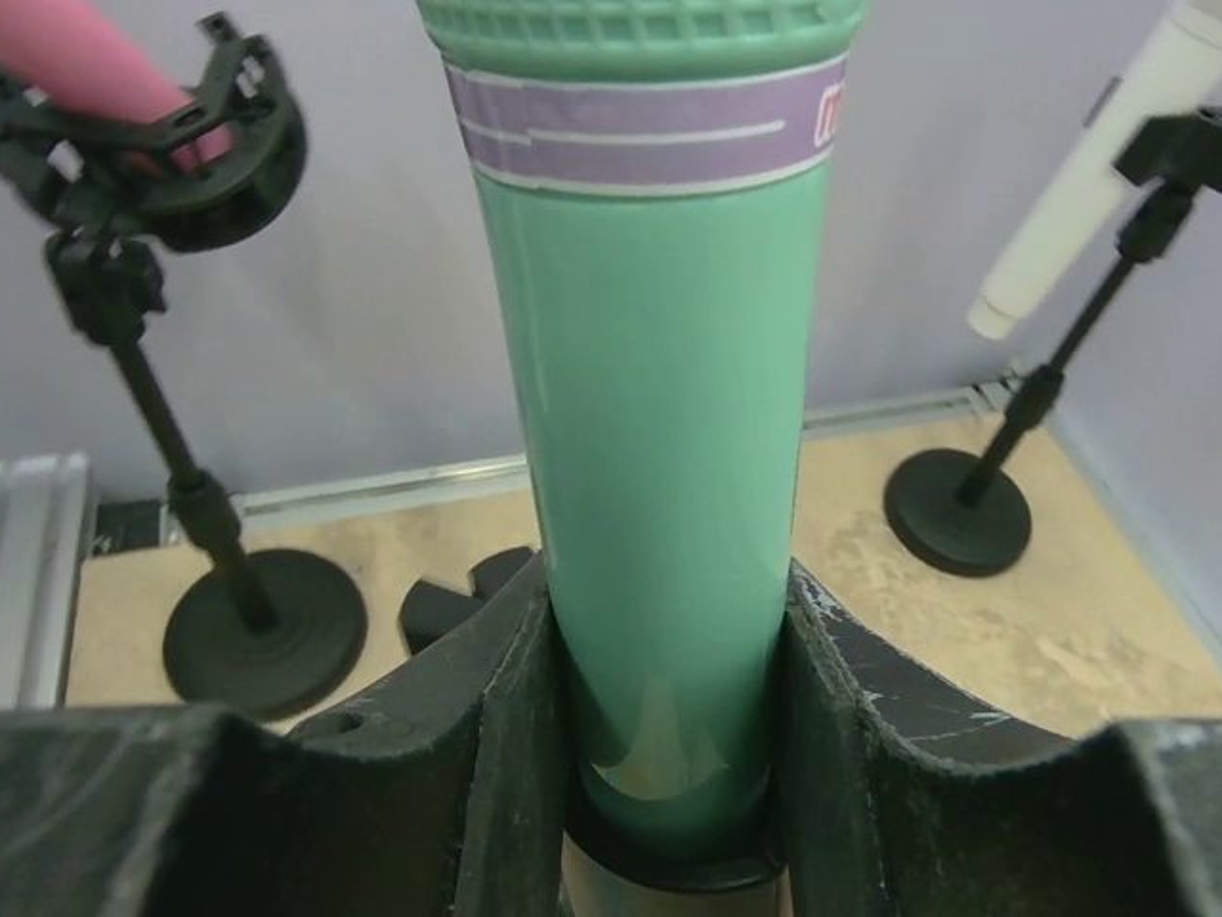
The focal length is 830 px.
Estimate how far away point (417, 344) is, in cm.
54.1
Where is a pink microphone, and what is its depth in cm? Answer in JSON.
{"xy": [50, 39], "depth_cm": 24.7}
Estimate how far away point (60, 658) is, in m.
0.461
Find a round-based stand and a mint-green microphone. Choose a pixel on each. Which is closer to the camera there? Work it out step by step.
Round-based stand: at (275, 669), depth ≈ 46.3 cm
Mint-green microphone: at (646, 106), depth ≈ 6.5 cm
Comparison: 6.5 < 46.3
Closer to the camera: mint-green microphone
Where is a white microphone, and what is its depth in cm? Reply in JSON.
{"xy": [1198, 62], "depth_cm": 33.7}
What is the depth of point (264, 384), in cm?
52.8
